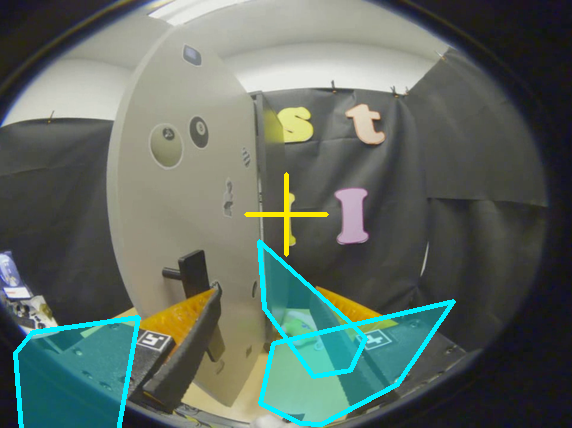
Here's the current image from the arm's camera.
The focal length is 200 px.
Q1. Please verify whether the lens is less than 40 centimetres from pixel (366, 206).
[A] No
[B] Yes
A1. [A] No

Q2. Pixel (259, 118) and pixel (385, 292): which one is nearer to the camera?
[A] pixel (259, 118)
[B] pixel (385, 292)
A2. [A] pixel (259, 118)

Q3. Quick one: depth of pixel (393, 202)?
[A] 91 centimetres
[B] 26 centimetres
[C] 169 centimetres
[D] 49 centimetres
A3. [A] 91 centimetres

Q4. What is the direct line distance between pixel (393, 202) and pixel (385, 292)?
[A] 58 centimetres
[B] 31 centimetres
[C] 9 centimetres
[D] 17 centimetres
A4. [A] 58 centimetres

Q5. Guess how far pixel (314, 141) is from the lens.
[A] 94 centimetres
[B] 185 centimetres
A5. [A] 94 centimetres

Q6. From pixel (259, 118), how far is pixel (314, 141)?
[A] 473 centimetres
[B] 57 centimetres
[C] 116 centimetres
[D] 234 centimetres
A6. [B] 57 centimetres

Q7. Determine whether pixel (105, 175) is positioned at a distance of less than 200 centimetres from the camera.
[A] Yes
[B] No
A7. [A] Yes

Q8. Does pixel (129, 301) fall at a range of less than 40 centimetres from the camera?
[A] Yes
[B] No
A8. [B] No

